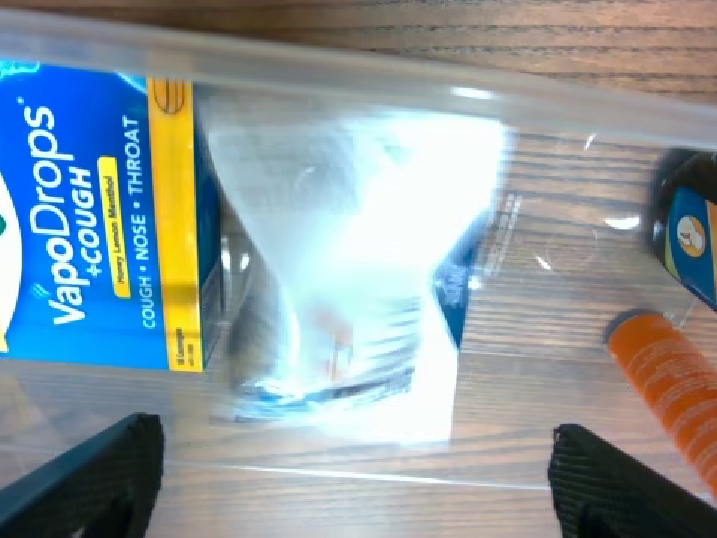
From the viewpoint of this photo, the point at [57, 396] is 9.0 inches away.
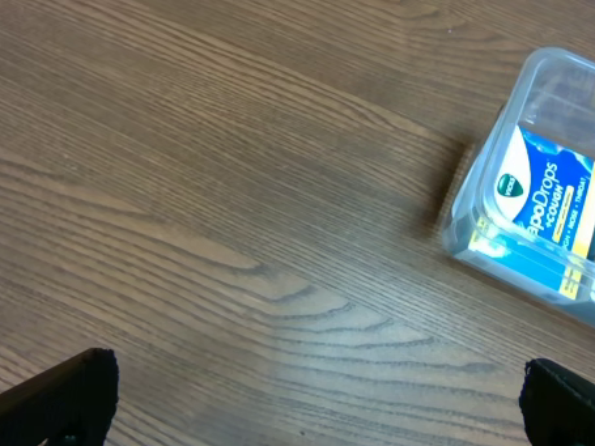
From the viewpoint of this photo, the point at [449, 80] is 14.4 inches away.
